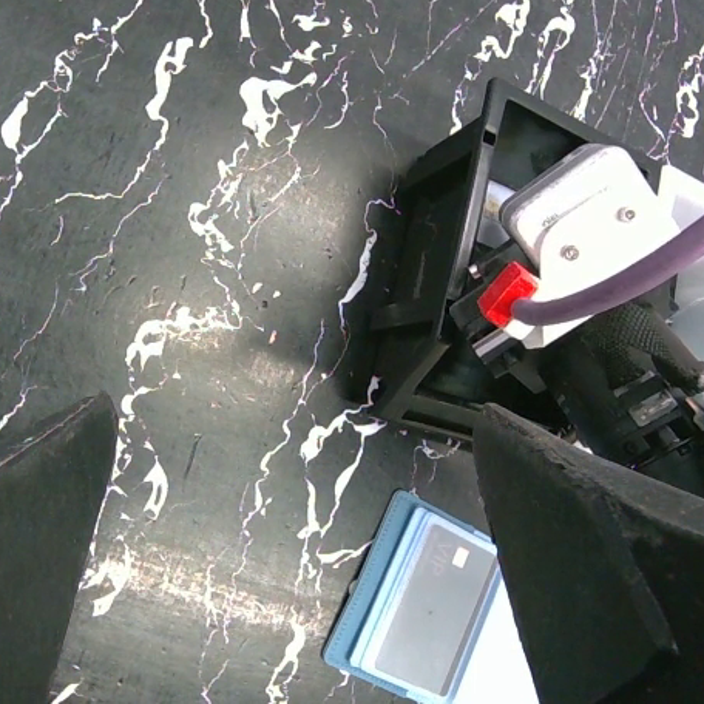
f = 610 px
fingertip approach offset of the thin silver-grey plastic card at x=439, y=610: 2.2 cm
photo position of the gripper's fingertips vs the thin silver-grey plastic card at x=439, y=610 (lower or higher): higher
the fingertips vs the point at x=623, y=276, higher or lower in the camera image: lower
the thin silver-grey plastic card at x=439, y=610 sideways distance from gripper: 8.2 cm to the right
